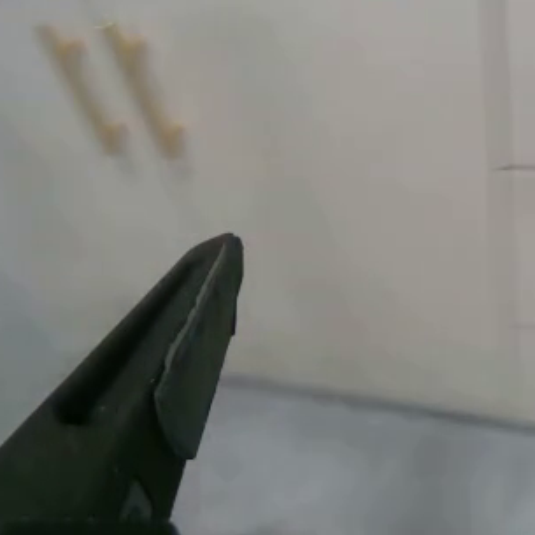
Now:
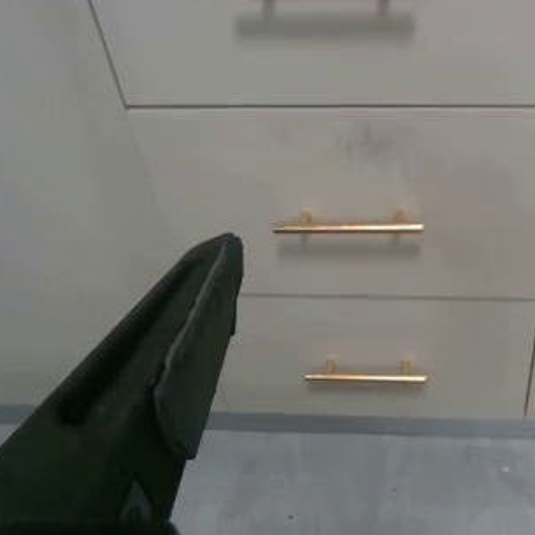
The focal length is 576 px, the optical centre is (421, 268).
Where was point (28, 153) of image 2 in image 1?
[405, 207]
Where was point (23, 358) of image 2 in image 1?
[338, 361]
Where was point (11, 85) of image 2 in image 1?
[409, 153]
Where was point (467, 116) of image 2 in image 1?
out of view
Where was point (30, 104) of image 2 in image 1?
[421, 168]
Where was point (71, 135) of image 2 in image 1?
[448, 195]
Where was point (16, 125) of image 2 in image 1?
[402, 185]
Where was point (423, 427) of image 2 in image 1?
out of view
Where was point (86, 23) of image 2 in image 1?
[498, 105]
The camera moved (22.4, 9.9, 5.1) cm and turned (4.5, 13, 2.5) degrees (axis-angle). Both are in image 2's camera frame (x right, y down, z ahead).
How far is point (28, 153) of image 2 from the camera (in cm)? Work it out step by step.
Same point in image 1: (405, 207)
Lens distortion: small
With the camera's turn undone = (405, 207) rotated by (-4.5, -13, -2.5) degrees = (270, 255)
Shift in x = 270 - 28 = 242 px
Pixels from centre = 270 - 421 = -151 px
Depth = (focal length * move right - pixels from centre * move ahead) / shift = (576 * 22.4 - (-151) * 5.1) / 242 = (12902.4 - (-770.1)) / 242 = 13672.5 / 242 = 56.5 cm
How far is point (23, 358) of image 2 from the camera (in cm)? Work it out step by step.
Same point in image 1: (338, 361)
Lens distortion: small
With the camera's turn undone = (338, 361) rotated by (-4.5, -13, -2.5) degrees = (201, 422)
Shift in x = 201 - 23 = 178 px
Pixels from centre = 201 - 421 = -220 px
Depth = (focal length * move right - pixels from centre * move ahead) / shift = (576 * 22.4 - (-220) * 5.1) / 178 = (12902.4 - (-1122)) / 178 = 14024.4 / 178 = 78.8 cm
